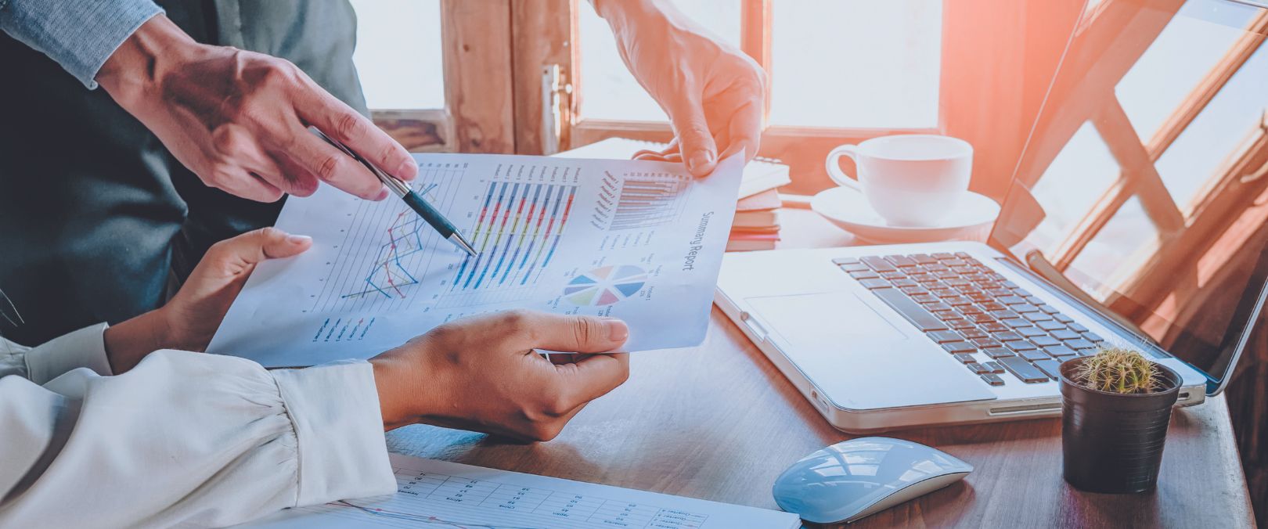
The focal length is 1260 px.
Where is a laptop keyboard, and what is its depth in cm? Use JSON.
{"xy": [974, 314], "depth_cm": 79.2}
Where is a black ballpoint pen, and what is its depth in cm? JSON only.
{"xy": [410, 199], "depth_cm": 77.6}
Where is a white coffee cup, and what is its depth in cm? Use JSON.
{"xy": [908, 175], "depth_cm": 100.9}
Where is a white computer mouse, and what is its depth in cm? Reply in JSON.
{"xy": [864, 478], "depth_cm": 60.7}
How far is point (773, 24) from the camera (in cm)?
131.5
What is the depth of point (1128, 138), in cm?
83.7
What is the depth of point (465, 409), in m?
0.661
